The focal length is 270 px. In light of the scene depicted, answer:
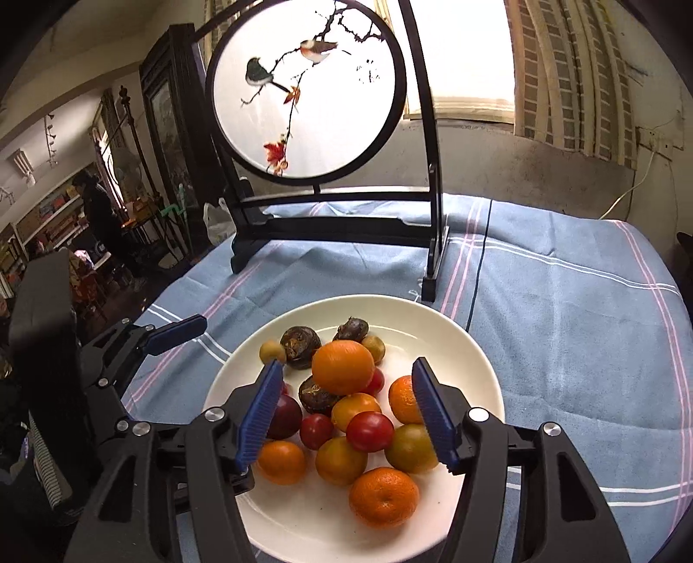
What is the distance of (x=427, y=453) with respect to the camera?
0.149 metres

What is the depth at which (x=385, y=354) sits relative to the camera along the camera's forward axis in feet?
0.827

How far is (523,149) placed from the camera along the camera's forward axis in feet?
2.196

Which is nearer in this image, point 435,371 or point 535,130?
point 435,371

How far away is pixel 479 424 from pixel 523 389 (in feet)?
0.596

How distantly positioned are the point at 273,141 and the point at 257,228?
181mm

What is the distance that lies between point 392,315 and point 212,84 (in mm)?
423

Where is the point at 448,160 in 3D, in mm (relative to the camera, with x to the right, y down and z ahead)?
(367, -494, 845)

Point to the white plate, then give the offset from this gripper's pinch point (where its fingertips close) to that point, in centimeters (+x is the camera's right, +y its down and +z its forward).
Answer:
(476, 346), offset (10.7, 0.7, 7.4)

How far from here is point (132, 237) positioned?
2563 mm

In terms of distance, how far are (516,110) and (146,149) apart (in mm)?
2229

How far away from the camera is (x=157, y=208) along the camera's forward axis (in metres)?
1.702

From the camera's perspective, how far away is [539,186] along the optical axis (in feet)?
2.358

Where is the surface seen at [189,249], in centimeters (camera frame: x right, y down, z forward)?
(-118.1, -33.9, 170.7)

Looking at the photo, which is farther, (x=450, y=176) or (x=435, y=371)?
(x=450, y=176)

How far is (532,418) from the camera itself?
0.559 ft

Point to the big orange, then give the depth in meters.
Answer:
(343, 367), 0.185 meters

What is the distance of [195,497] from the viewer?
4.1 cm

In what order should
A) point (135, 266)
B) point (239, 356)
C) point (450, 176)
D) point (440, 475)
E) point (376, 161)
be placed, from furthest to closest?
point (135, 266), point (376, 161), point (450, 176), point (239, 356), point (440, 475)
